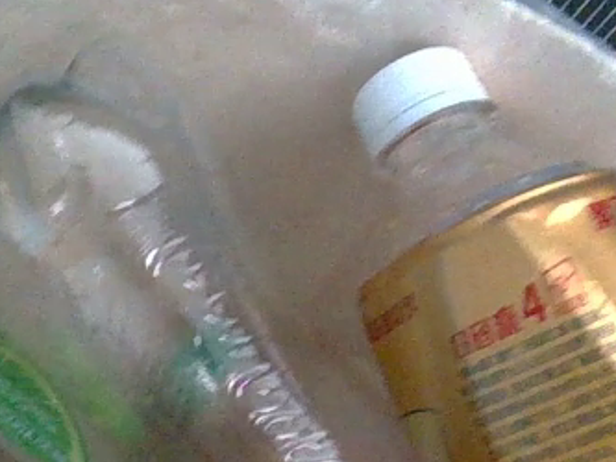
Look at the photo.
The camera sees the gold-labelled bottle at (x=563, y=390) at a depth of 126 mm.
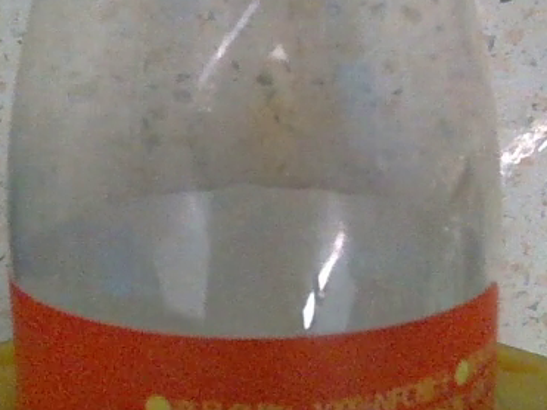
The camera sees the orange-labelled bottle at (x=252, y=241) at a depth of 56 mm.
